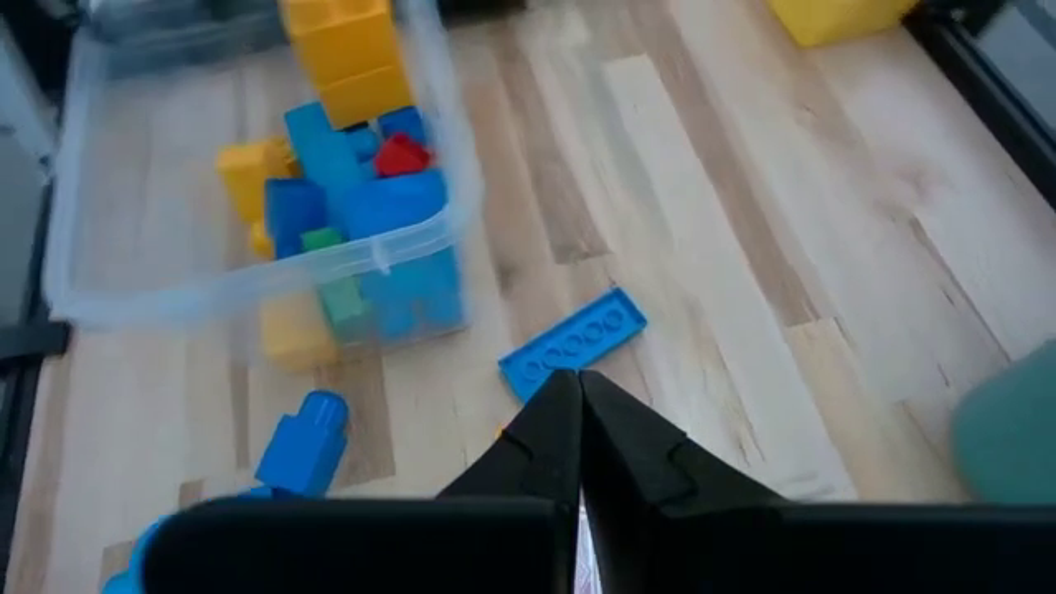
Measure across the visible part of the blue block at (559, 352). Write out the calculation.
Real size: about 9.7 cm
Opposite edges: (511, 384), (635, 305)
Apparent size = sqrt((635 - 511)^2 + (384 - 305)^2) = 147 px
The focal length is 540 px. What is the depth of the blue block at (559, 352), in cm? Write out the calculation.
Depth = focal length * real size / apparent size = 540 * 9.7 / 147 = 35.6 cm
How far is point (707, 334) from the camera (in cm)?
35.7
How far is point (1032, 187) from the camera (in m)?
0.39
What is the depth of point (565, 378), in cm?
10.0
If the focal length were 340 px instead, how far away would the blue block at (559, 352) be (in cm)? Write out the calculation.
Depth = focal length * real size / apparent size = 340 * 9.7 / 147 = 22.4 cm
